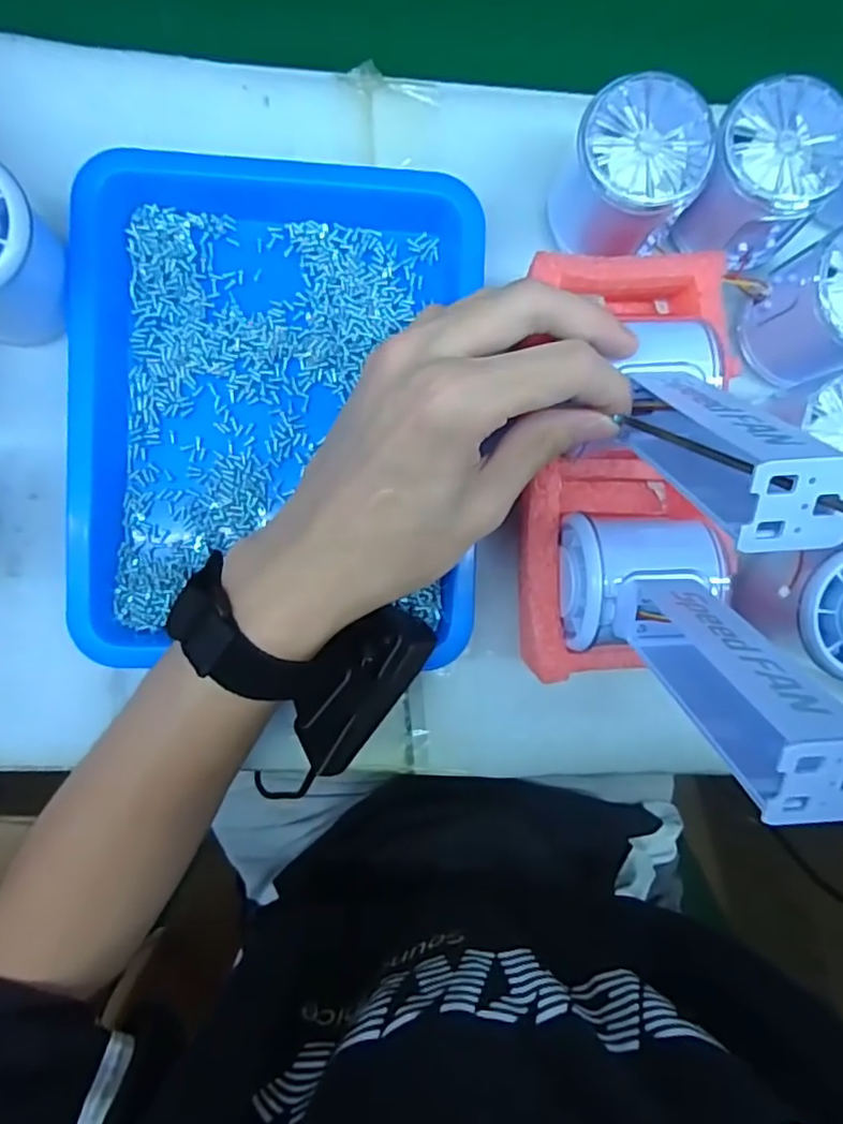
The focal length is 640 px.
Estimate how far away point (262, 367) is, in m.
0.28
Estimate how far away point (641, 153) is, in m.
0.26
